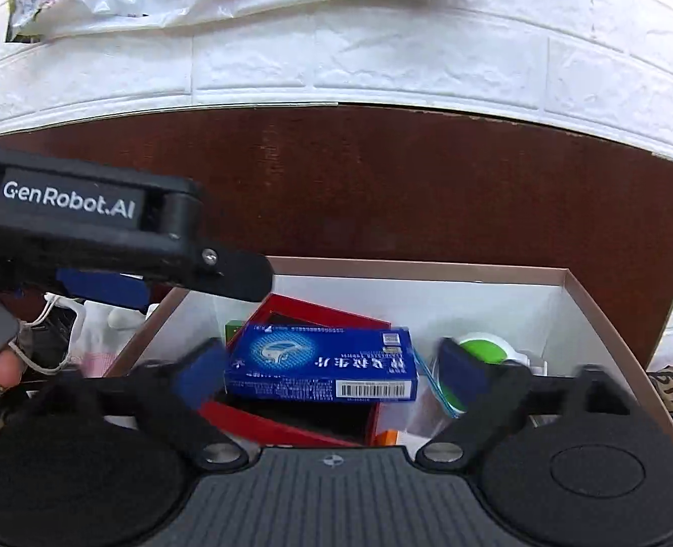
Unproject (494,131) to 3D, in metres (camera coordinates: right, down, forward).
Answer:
(0.116, -0.102, 0.246)

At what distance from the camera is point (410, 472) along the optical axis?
5.5cm

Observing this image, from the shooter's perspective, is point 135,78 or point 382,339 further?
point 135,78

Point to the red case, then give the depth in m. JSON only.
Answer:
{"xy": [307, 422], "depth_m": 0.193}

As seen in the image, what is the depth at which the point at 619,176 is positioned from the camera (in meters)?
0.244

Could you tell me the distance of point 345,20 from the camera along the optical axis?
249mm

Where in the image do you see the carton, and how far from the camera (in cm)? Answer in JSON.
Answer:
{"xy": [590, 308], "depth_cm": 22.9}

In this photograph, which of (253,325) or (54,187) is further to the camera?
(253,325)

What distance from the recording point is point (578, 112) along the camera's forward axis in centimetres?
26.3

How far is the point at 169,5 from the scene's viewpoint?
0.226 metres

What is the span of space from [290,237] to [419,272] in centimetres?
10.3

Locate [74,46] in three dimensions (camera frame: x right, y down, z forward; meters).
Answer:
(-0.260, -0.220, 0.255)

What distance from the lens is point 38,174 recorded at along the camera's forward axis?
64mm

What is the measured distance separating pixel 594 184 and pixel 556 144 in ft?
0.162

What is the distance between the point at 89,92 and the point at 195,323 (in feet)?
0.812

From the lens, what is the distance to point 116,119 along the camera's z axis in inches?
10.42

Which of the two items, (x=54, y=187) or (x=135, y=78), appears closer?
(x=54, y=187)

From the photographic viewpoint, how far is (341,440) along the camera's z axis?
0.174m

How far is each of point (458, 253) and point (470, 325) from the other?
0.061 meters
